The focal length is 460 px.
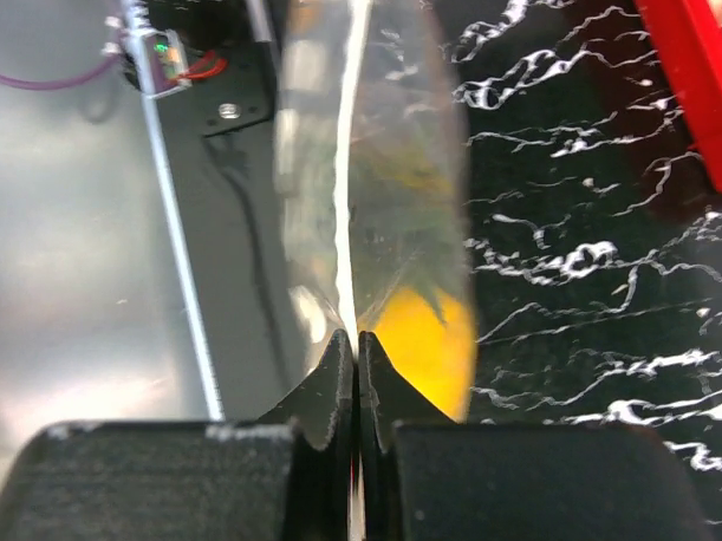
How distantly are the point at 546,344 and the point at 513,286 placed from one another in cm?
5.5

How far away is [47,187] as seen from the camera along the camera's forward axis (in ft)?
1.489

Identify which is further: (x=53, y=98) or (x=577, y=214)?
(x=53, y=98)

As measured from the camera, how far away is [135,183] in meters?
0.439

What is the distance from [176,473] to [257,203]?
403 mm

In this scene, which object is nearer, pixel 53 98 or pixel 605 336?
pixel 605 336

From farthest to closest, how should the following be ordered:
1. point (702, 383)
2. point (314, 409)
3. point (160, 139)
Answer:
point (160, 139) → point (702, 383) → point (314, 409)

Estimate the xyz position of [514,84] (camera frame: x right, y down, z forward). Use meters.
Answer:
(0.128, -0.156, 0.387)

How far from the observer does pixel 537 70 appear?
384 millimetres

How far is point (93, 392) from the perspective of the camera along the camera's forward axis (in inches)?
17.47

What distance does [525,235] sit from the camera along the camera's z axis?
0.385 meters

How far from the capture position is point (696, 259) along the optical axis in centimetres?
36.4

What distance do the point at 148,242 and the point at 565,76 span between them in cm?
39.7

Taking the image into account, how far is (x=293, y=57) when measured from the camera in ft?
1.370

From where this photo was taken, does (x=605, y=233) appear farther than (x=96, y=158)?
No

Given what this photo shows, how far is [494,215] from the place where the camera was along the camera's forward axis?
0.389m

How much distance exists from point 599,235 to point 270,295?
11.18 inches

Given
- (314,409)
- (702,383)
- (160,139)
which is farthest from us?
(160,139)

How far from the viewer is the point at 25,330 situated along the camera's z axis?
1.496ft

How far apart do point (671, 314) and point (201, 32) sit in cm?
44.4

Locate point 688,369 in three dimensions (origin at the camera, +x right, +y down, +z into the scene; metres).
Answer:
(0.261, 0.079, 0.364)

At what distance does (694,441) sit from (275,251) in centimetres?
37.9

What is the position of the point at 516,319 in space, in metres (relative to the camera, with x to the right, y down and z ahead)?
(0.130, 0.041, 0.385)
